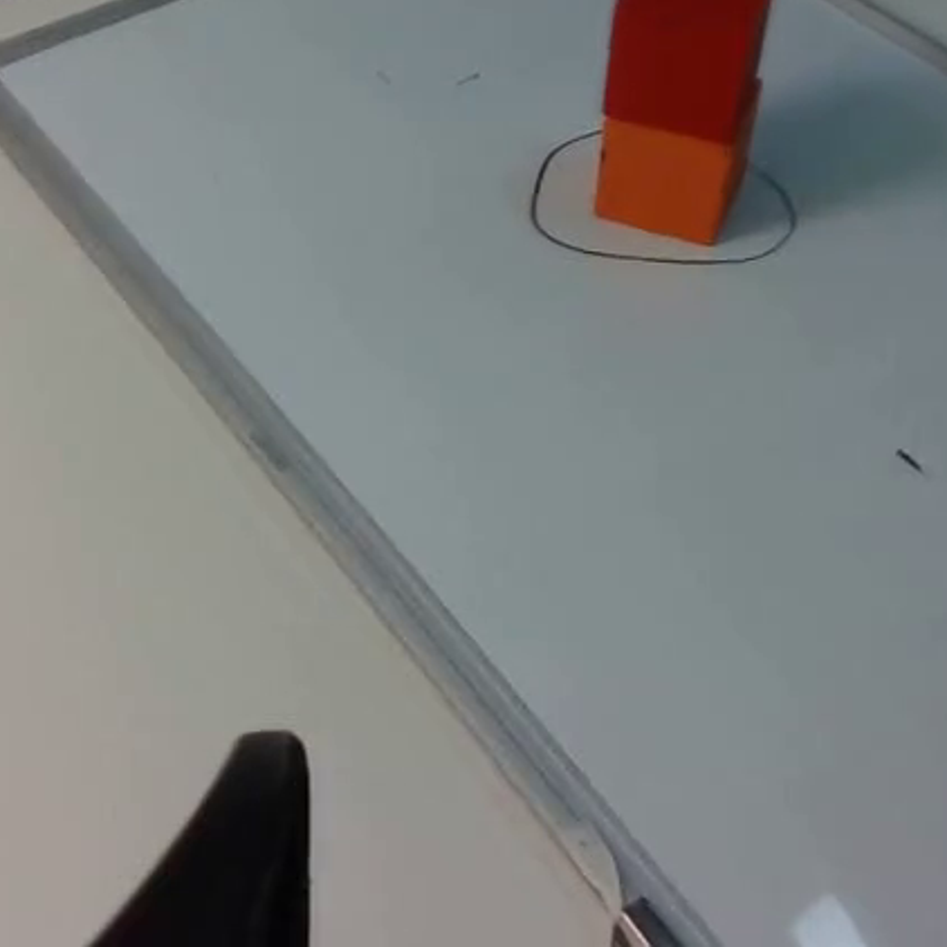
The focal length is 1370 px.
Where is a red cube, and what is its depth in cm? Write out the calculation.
Pixel: (690, 21)
Endpoints: (614, 24), (759, 54)
Span in the image = sqrt((759 - 614)**2 + (54 - 24)**2) = 148 px
Physical span ~ 5.3 cm
Distance = focal length * physical span / span in the image = 1370 * 5.3 / 148 = 49.1 cm
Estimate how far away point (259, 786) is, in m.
0.10
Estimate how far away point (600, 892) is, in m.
0.39
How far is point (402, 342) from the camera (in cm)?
53.3
